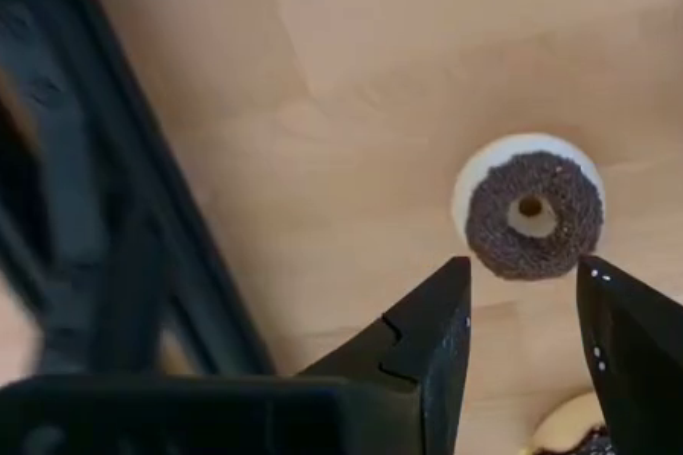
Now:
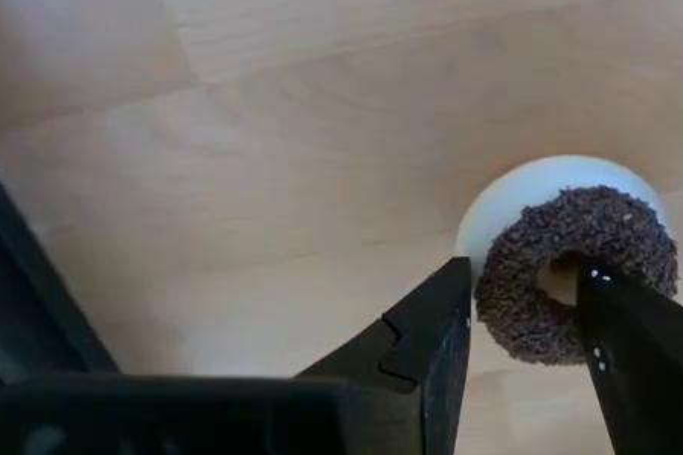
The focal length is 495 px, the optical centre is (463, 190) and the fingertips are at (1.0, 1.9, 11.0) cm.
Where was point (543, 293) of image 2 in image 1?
[512, 229]
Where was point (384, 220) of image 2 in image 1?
[424, 187]
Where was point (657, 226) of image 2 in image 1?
[581, 176]
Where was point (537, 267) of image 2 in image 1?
[504, 209]
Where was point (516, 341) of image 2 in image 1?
[495, 261]
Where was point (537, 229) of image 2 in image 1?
[498, 181]
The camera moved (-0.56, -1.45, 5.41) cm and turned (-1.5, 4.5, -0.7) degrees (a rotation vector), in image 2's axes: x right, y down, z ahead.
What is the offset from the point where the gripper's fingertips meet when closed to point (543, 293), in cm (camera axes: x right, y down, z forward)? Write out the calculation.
Match in image 1: (512, 229)
Lens distortion: small
Without the rotation = (512, 229) rotated by (1.5, -4.5, 0.7) degrees = (473, 216)
Shift in y = 216 − 293 = -77 px
Pixels from centre = 216 − 190 = 26 px
Depth = (focal length × move down − pixels from centre × move ahead) ÷ shift = (495 × (-1.45) − 26 × 5.41) ÷ (-77) = (-717.75 − 140.66) ÷ (-77) = -858.41 ÷ (-77) = 11.1 cm
Right of the camera = (x − centre x) × depth ÷ focal length = (543 − 463) × 11.1 ÷ 495 = 1.8 cm
Down from the camera = (y − centre y) × depth ÷ focal length = (293 − 190) × 11.1 ÷ 495 = 2.3 cm
Offset = (right, down, depth) − fingertips = (1.8, 2.3, 11.1) − (1.0, 1.9, 11.0) = (0.8, 0.4, 0.1) cm
Would the fingertips close on that exact spot? yes
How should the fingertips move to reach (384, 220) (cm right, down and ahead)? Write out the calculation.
Match in image 1: (424, 187)
Lens distortion: small
Without the rotation = (424, 187) rotated by (1.5, -4.5, 0.7) degrees = (385, 173)
Shift in y = 173 − 220 = -47 px
Pixels from centre = 173 − 190 = -17 px
Depth = (focal length × move down − pixels from centre × move ahead) ÷ shift = (495 × (-1.45) − (-17) × 5.41) ÷ (-47) = (-717.75 − (-91.97)) ÷ (-47) = -625.78 ÷ (-47) = 13.3 cm
Right of the camera = (x − centre x) × depth ÷ focal length = (384 − 463) × 13.3 ÷ 495 = -2.1 cm
Down from the camera = (y − centre y) × depth ÷ focal length = (220 − 190) × 13.3 ÷ 495 = 0.8 cm
Offset = (right, down, depth) − fingertips = (-2.1, 0.8, 13.3) − (1.0, 1.9, 11.0) = (-3.1, -1.1, 2.3) cm
Would the fingertips close on that exact spot? no
